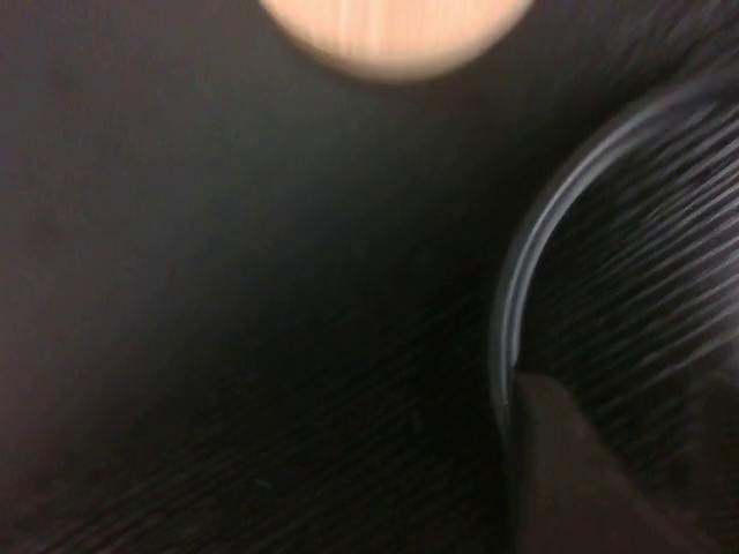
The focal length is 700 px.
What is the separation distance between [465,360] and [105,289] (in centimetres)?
14.0

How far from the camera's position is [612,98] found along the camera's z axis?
24.6 cm

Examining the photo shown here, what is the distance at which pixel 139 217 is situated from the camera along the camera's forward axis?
10.58 inches

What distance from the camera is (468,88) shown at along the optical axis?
0.253 meters

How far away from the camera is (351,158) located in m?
0.257

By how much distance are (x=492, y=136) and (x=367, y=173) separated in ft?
0.152

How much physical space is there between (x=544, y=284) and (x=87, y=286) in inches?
6.77

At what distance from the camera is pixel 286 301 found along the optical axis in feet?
0.852

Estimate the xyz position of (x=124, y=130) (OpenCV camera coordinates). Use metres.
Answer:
(-0.091, -0.060, 0.270)

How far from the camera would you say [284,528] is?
9.97 inches

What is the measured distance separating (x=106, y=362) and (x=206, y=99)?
10.7 centimetres

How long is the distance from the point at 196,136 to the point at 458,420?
0.143m

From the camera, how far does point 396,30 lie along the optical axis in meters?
0.258

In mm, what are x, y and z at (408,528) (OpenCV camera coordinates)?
(16, 85, 246)

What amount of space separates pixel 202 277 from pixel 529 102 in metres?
0.135

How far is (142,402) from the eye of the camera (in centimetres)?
26.6

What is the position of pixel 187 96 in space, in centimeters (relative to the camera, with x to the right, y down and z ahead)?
(-6.6, -7.2, 26.6)

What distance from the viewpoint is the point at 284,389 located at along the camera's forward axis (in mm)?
258
